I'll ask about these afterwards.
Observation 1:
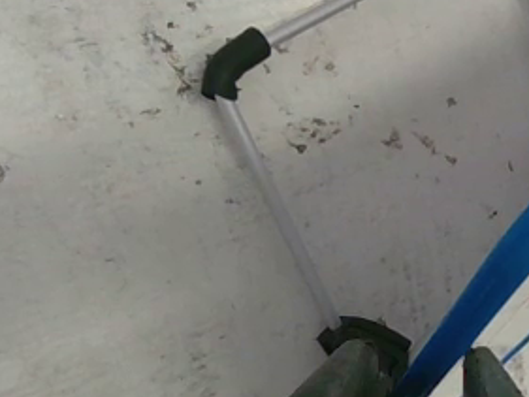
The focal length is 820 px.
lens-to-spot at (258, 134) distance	27.6cm
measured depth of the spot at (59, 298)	24.5cm
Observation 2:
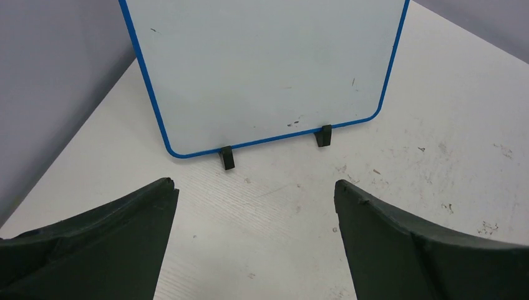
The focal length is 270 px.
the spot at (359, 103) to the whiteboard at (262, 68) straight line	15.1cm
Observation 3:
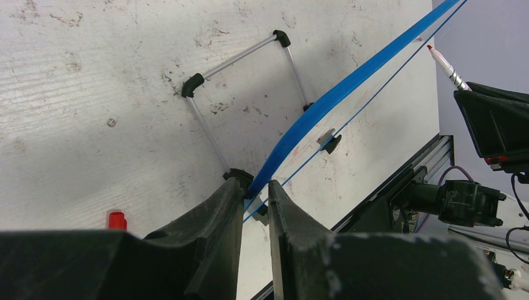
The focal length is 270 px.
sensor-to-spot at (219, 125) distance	27.9cm
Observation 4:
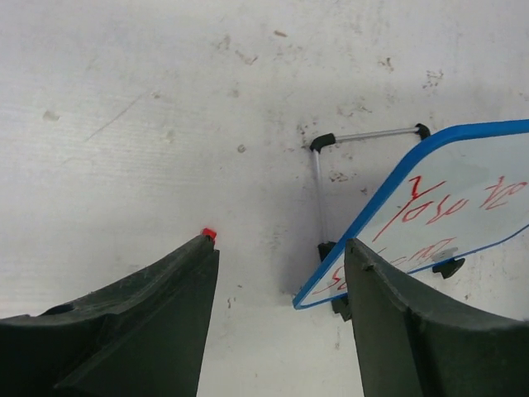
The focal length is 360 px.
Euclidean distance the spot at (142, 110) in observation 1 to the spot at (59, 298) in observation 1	6.0cm
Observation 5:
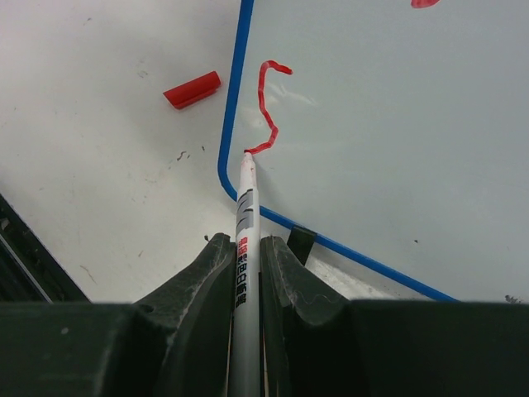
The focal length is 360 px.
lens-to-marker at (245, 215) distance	15.2cm
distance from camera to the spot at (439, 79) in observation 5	13.8cm
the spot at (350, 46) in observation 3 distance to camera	42.4cm
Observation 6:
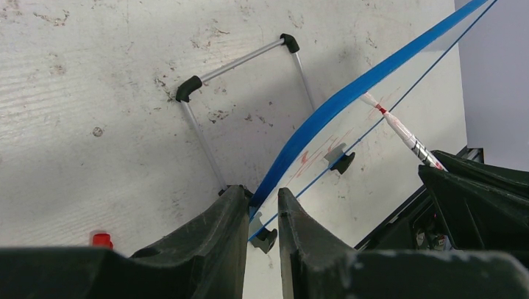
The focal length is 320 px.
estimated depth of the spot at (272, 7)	33.3cm
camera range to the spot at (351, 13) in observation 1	29.4cm
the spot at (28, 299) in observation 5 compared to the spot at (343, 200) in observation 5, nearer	the spot at (343, 200) in observation 5
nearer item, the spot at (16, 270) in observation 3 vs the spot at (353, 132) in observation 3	the spot at (16, 270) in observation 3
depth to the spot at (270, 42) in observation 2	28.8cm
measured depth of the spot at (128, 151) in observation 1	25.5cm
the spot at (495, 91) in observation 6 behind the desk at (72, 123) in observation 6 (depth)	50.2cm
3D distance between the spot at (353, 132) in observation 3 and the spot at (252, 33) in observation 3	23.6cm
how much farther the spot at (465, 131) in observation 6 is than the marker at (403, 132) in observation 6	47.6cm
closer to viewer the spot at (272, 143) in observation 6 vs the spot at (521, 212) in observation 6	the spot at (521, 212) in observation 6
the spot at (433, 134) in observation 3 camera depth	69.2cm
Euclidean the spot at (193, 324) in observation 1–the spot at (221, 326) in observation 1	0.9cm
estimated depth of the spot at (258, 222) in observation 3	31.7cm
